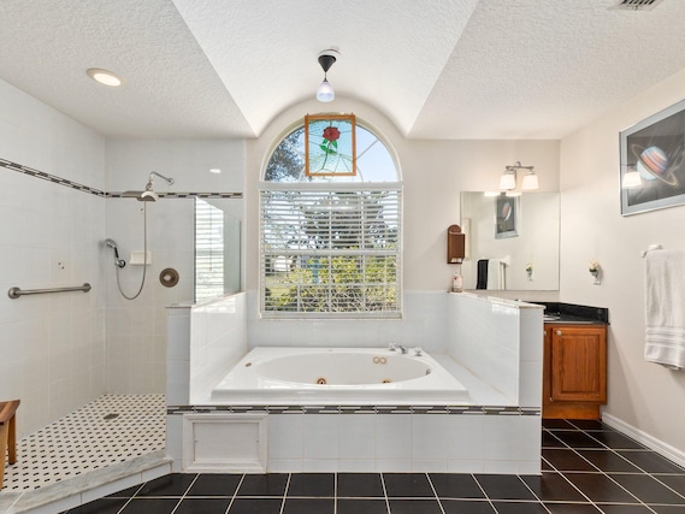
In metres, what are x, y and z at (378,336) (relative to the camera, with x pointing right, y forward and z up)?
(0.32, 3.22, -0.72)

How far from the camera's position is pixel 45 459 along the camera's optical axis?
204cm

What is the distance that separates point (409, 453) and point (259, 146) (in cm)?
272

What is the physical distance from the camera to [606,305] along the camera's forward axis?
2848 millimetres

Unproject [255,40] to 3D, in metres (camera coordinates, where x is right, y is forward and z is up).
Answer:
(-0.53, 2.15, 1.32)

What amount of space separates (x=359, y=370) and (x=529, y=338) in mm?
1371

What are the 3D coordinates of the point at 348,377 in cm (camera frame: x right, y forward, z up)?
(5, 298, -101)

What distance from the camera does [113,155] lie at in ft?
10.3

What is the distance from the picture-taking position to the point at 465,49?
1984 mm

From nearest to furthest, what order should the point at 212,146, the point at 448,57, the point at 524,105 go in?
the point at 448,57 < the point at 524,105 < the point at 212,146

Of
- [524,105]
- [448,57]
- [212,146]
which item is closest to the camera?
[448,57]

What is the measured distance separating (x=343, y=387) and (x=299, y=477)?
1.83 ft

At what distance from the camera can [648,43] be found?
6.41 ft

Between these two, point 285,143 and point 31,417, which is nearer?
point 31,417

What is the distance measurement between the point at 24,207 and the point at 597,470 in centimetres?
403

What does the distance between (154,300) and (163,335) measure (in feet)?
1.04

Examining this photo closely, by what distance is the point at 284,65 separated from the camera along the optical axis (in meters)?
2.55

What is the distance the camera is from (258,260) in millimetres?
3236

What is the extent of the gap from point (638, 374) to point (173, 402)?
313cm

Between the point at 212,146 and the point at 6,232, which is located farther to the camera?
the point at 212,146

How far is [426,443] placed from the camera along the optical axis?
6.94ft

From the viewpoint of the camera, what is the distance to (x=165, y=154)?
10.4 ft

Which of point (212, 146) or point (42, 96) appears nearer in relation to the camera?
point (42, 96)
